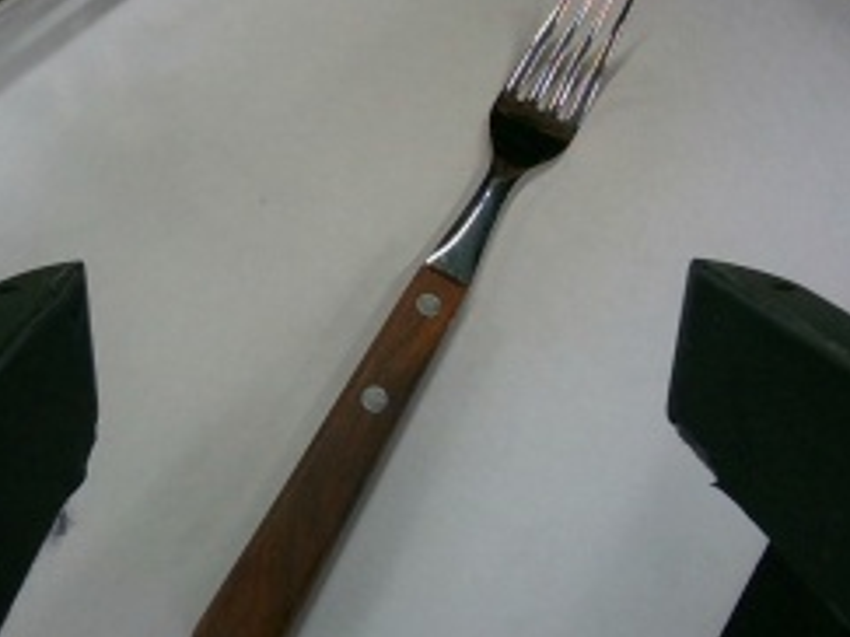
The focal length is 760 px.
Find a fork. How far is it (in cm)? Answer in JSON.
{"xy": [554, 82], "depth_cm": 22.6}
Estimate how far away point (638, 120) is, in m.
0.223
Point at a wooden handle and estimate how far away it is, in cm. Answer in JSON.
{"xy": [246, 624], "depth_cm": 15.2}
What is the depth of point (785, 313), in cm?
8.0
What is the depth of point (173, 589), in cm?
15.8
